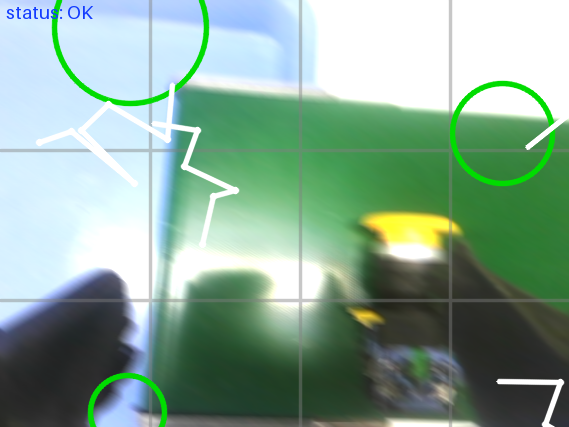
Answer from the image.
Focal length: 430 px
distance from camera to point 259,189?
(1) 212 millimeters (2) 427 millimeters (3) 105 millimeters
(1) 212 millimeters
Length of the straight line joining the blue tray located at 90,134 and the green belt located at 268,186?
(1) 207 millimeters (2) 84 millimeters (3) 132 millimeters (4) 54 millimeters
(3) 132 millimeters
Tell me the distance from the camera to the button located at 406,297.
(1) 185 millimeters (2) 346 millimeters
(1) 185 millimeters
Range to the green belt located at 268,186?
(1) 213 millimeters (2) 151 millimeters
(1) 213 millimeters
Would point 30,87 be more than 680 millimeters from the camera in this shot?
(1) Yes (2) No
(2) No
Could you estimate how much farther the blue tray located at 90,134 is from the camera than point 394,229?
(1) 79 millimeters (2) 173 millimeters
(1) 79 millimeters
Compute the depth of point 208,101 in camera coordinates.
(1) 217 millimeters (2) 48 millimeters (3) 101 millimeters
(1) 217 millimeters
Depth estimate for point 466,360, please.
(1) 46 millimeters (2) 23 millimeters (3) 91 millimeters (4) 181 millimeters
(3) 91 millimeters
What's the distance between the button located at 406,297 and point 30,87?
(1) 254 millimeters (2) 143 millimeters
(1) 254 millimeters
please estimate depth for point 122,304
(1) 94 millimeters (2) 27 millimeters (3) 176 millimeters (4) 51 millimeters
(1) 94 millimeters
